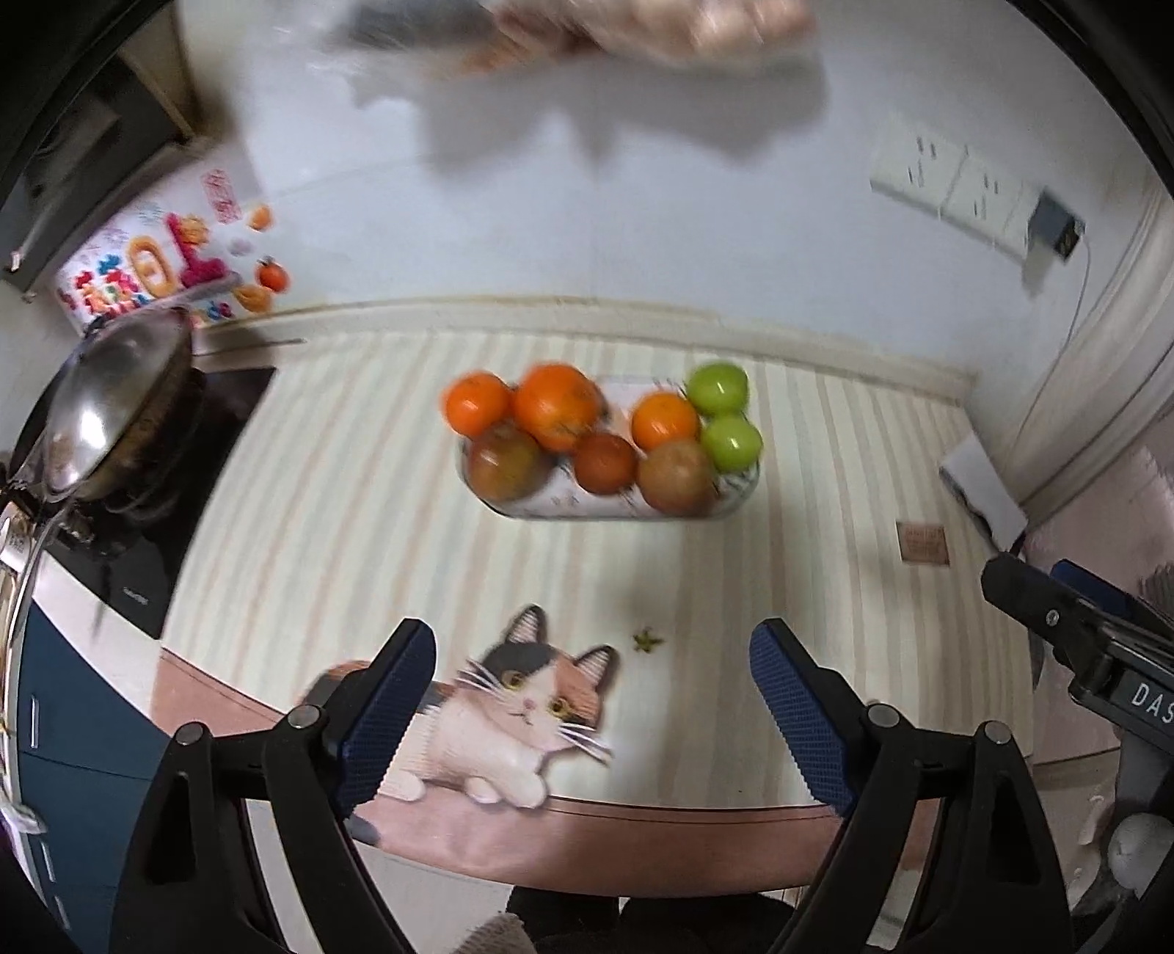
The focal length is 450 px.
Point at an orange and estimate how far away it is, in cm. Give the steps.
Position in the image: (662, 419)
Endpoints: (631, 427), (695, 410)
Span in pixels = √((695 − 631)² + (427 − 410)²) = 66 px
Real span ≈ 6.0 cm
Depth = focal length × real span / span in pixels = 450 × 6.0 / 66 = 40.9 cm
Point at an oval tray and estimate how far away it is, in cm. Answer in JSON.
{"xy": [560, 501], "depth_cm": 39.7}
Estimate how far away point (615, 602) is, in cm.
36.2
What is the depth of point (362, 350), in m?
0.519
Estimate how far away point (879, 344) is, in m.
0.462
